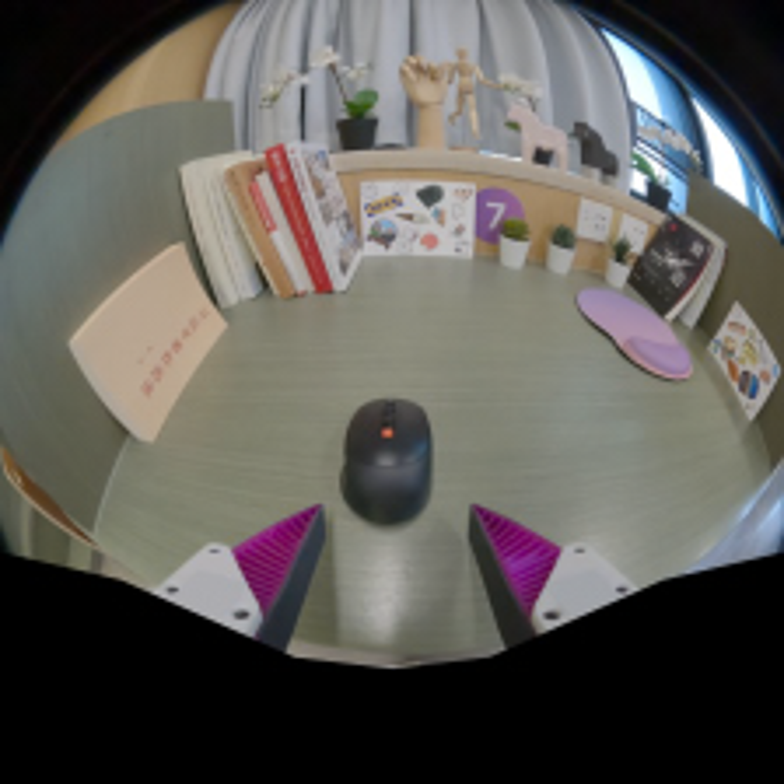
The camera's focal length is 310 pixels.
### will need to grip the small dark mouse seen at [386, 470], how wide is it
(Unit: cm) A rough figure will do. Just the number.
6

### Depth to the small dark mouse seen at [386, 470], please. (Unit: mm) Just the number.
201

